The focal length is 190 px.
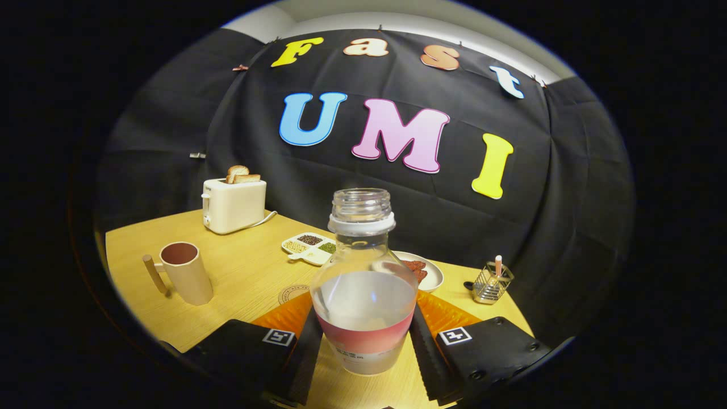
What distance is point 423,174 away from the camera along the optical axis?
65.5 centimetres

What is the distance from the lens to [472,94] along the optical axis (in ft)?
1.815

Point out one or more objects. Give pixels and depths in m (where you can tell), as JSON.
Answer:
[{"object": "clear uncapped bottle", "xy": [364, 250]}, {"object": "wire holder", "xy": [491, 282]}, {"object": "cream toaster", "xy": [233, 205], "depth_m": 0.431}, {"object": "round coaster", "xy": [292, 293]}, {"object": "beige cup", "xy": [187, 272]}, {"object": "wooden table", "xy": [250, 272], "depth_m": 0.307}]

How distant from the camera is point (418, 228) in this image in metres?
0.694

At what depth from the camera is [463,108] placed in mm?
578

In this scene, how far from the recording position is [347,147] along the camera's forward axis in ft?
2.229

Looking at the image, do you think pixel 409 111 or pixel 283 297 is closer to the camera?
pixel 283 297

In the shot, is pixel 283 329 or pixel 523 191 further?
pixel 523 191

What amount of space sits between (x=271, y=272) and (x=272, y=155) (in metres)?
0.640

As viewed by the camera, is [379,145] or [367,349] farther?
[379,145]

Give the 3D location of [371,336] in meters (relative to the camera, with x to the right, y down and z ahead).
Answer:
(0.002, 0.079, 0.081)

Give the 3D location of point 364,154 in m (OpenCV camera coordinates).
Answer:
(-0.012, -0.250, 0.674)

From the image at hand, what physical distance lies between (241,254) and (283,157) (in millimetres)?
543

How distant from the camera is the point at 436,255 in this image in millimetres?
702

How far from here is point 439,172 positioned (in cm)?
64.4

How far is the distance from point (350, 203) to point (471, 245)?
29.31 inches

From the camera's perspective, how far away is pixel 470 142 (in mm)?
602

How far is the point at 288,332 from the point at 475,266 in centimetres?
82.1
